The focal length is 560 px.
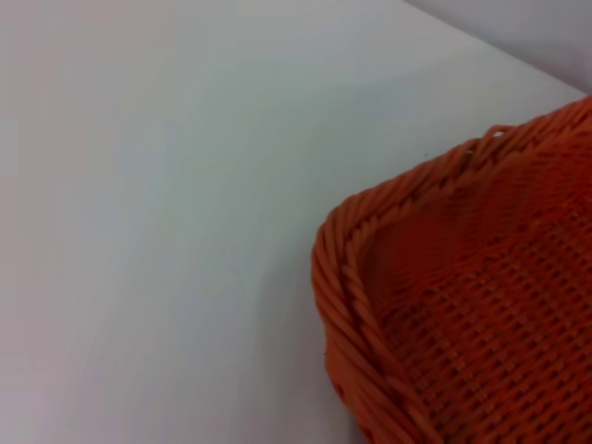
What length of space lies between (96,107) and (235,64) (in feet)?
0.268

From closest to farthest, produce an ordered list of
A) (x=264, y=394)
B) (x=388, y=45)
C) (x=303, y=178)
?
(x=264, y=394) → (x=303, y=178) → (x=388, y=45)

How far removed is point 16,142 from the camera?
25.5 cm

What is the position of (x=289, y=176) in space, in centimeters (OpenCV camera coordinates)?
(0.0, -2.5, 29.6)

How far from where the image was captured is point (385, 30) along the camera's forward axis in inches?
14.56

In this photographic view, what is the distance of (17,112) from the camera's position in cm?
26.1

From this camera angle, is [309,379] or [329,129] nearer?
[309,379]

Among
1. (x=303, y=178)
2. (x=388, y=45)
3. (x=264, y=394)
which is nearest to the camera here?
(x=264, y=394)

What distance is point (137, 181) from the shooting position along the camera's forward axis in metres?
0.266

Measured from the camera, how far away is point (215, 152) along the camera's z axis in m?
0.287

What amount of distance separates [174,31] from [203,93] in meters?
0.041

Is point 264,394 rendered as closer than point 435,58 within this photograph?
Yes

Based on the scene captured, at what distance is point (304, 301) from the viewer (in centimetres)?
26.8

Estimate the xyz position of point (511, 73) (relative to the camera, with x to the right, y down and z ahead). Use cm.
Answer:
(15.4, -10.5, 39.6)

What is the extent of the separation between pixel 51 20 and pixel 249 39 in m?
0.105

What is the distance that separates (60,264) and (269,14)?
19.4cm

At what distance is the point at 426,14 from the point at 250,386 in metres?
0.287

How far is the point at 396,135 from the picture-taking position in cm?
33.2

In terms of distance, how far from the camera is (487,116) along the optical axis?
368mm

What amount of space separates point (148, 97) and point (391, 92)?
14.8cm

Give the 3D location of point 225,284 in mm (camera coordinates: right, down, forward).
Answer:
(-30, 28, 259)

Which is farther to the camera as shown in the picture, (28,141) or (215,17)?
(215,17)

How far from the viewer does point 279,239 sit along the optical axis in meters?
0.278
